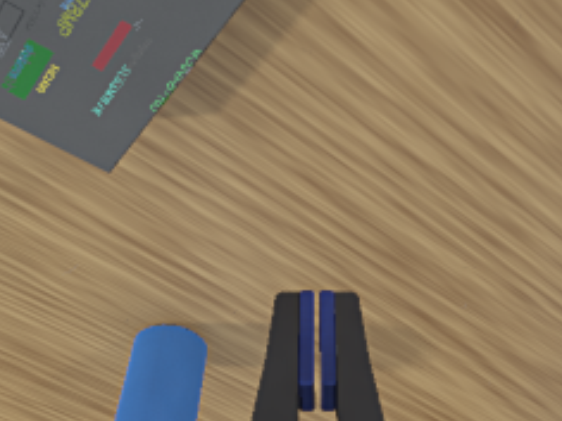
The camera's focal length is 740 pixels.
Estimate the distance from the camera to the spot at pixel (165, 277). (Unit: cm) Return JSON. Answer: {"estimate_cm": 28}
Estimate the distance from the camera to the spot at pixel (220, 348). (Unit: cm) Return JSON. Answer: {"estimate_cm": 31}
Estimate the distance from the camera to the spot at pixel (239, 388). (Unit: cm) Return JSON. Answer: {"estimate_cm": 33}
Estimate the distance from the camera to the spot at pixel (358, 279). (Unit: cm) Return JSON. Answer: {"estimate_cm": 27}
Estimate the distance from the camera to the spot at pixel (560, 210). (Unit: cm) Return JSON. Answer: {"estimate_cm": 24}
